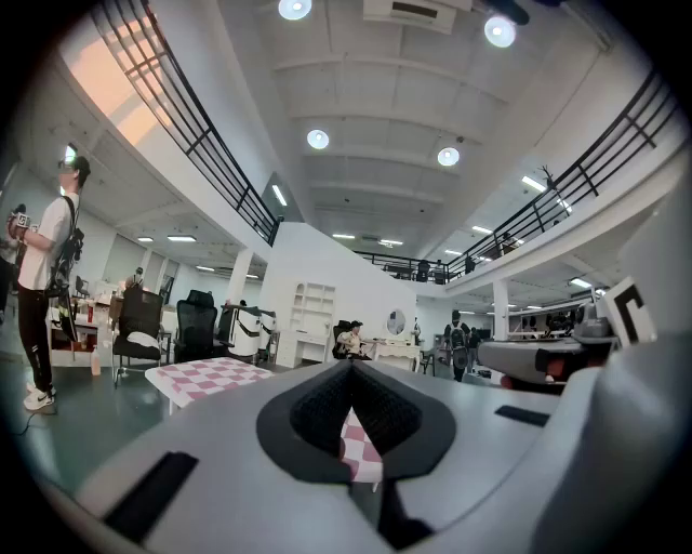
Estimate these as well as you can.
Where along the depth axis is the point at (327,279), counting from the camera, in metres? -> Around 3.876 m.
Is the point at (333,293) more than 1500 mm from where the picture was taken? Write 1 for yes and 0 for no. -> 1
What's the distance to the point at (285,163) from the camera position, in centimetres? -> Around 402.3 cm.
